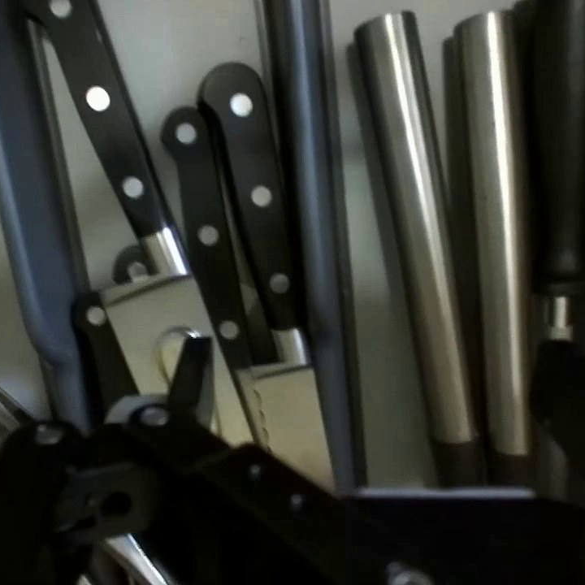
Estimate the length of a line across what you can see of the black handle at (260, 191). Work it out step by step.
Real size ≈ 9.9 cm
Opposite edges: (223, 65), (299, 325)
Size in the image = √((299 − 223)² + (325 − 65)²) = 271 px
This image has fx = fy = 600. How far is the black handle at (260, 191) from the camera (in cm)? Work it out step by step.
Depth = focal length × real size ÷ size in the image = 600 × 9.9 ÷ 271 = 21.9 cm
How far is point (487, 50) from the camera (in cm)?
20.2
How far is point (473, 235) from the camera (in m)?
0.22
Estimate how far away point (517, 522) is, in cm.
9.0
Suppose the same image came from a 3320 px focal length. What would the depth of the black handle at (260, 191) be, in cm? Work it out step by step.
Depth = focal length × real size ÷ size in the image = 3320 × 9.9 ÷ 271 = 121.3 cm
